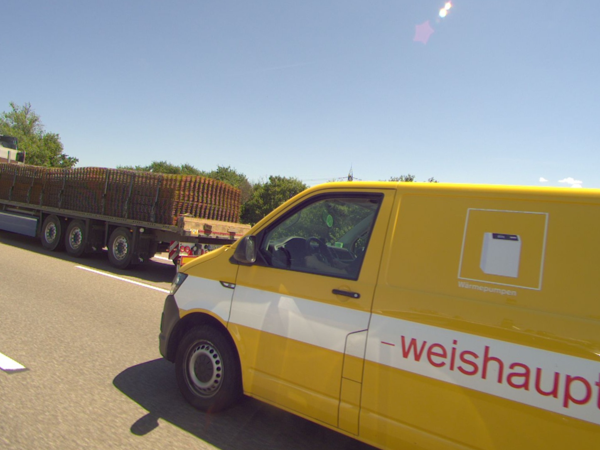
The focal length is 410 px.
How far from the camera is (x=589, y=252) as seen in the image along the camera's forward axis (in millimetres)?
2074

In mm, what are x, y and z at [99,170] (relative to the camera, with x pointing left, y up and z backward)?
(5319, 1382, -11048)

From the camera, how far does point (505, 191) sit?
2339 millimetres

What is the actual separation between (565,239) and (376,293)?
106 cm

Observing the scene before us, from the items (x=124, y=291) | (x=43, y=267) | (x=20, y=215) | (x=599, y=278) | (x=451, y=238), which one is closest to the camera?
(x=599, y=278)

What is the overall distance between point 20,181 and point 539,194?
1536 centimetres

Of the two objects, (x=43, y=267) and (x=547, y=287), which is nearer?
(x=547, y=287)

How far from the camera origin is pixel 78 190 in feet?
38.4

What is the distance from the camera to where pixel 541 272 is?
214cm

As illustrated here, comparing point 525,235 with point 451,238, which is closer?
point 525,235

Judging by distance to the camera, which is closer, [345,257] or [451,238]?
[345,257]

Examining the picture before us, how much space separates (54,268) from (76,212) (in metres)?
2.55

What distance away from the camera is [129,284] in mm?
8486

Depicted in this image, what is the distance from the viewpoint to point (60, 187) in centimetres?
1208

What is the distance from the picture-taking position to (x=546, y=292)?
2.10m

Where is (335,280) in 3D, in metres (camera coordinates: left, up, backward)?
(-0.24, -0.36, -2.73)

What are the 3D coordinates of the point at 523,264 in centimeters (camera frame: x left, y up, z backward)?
(-121, -20, -219)

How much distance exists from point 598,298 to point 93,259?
1110 centimetres

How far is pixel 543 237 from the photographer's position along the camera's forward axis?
2.19m

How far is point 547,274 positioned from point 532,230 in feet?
0.79

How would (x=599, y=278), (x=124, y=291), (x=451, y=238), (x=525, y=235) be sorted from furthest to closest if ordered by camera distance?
1. (x=124, y=291)
2. (x=451, y=238)
3. (x=525, y=235)
4. (x=599, y=278)

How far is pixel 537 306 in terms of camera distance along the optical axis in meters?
2.10

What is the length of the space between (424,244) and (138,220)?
798cm
